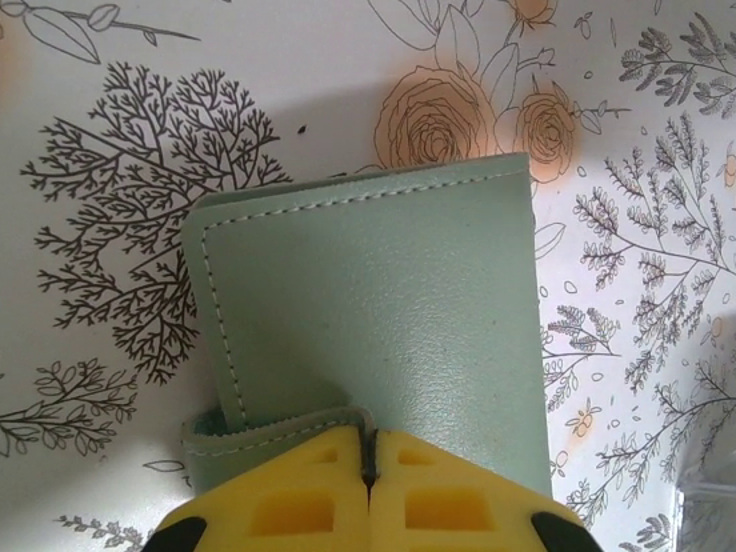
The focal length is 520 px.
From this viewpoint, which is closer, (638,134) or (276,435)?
(276,435)

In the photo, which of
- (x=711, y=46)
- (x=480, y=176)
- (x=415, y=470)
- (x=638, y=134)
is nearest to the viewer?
(x=415, y=470)

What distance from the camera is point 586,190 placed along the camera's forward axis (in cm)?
16.7

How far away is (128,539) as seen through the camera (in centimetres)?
10.0

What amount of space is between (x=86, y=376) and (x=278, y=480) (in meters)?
0.044

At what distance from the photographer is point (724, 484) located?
0.713ft

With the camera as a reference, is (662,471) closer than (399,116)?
No

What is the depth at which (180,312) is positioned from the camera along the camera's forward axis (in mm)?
101

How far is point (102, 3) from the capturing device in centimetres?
8.8

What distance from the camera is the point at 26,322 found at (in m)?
0.087

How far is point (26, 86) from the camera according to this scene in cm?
8.3

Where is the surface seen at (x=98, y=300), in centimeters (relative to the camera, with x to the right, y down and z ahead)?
(-4.9, 0.4, 9.3)

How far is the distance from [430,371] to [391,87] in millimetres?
66

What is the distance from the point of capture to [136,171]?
9.4cm

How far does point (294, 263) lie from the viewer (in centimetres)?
9.3

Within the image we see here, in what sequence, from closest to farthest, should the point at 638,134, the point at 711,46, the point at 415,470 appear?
the point at 415,470, the point at 638,134, the point at 711,46

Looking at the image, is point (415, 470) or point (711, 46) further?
point (711, 46)

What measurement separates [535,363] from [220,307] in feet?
0.239

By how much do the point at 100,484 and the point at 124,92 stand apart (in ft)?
0.238

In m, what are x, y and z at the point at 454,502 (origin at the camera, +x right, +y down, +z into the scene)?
(0.012, 0.031, 0.072)

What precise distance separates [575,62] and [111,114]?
0.436 ft

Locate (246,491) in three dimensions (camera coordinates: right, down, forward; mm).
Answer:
(-17, 29, 70)
